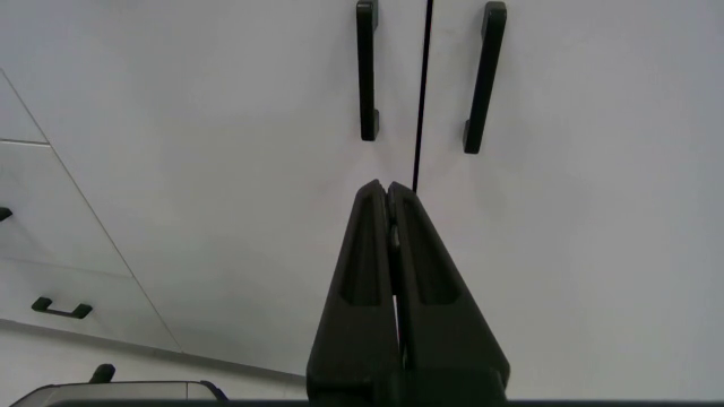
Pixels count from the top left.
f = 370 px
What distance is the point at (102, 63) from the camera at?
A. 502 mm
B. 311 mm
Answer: B.
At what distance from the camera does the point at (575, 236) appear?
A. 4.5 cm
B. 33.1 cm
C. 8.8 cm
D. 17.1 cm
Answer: B.
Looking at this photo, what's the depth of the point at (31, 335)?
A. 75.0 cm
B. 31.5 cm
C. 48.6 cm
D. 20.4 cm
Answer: A.
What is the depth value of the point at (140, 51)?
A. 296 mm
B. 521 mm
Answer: A.
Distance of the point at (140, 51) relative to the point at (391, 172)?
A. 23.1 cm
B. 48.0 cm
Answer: A.
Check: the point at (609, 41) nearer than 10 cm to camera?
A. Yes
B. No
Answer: B.
